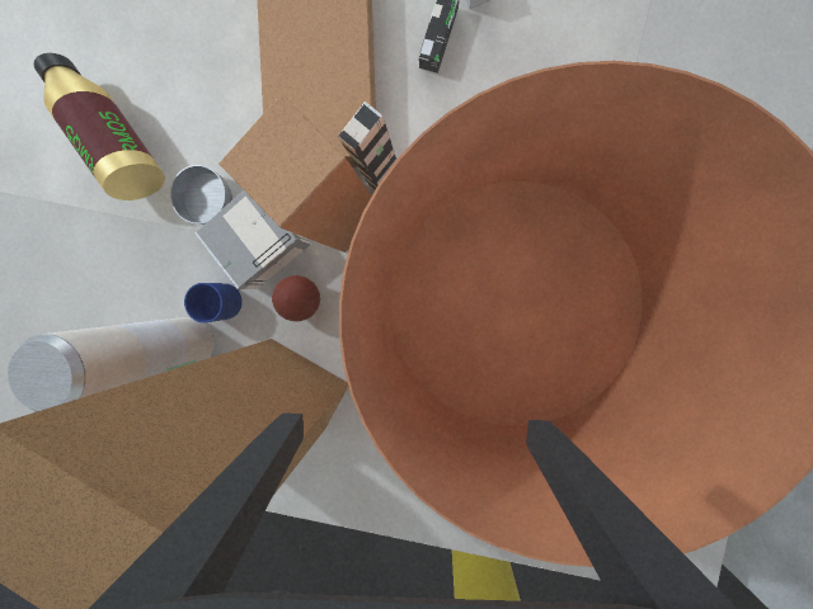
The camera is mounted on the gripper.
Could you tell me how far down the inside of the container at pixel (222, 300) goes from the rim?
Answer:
1.0 inches
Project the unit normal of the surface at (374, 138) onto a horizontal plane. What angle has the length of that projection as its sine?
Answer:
89 deg
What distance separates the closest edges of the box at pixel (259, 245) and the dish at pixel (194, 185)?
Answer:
0.3 inches
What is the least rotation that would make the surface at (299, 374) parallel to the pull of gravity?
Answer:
0 deg
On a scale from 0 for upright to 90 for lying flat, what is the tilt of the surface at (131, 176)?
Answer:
0 deg
